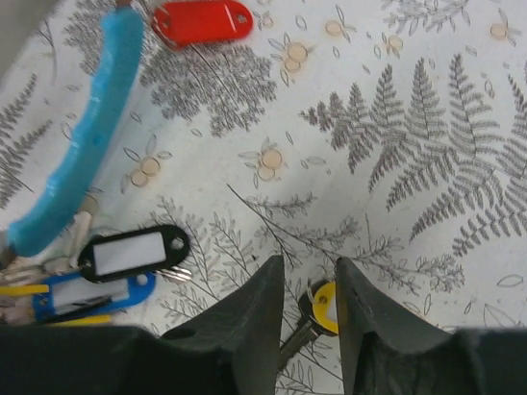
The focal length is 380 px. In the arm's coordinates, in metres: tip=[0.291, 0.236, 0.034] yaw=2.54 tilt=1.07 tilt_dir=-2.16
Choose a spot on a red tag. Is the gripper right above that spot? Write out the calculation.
Red tag: at (183, 23)
Going straight down, the gripper lands at: (310, 271)
Offset right in the image ≈ -0.063 m
Offset up in the image ≈ 0.120 m
Image right, in the arm's axes = (cos(yaw), sin(yaw)) = (cos(2.54), sin(2.54)) = (-0.824, 0.566)
Image up, in the arm's axes = (-sin(yaw), cos(yaw)) = (-0.566, -0.824)
Move = offset right * image right + offset up * image up = -0.063 * (-0.824, 0.566) + 0.120 * (-0.566, -0.824) = (-0.016, -0.135) m
Target = tip + move = (0.291, 0.236) + (-0.016, -0.135) = (0.275, 0.101) m
Distance to move = sqrt((-0.016)^2 + (-0.135)^2) = 0.136 m
Lined up (within 0.02 m)? 0.136 >= 0.02, so no
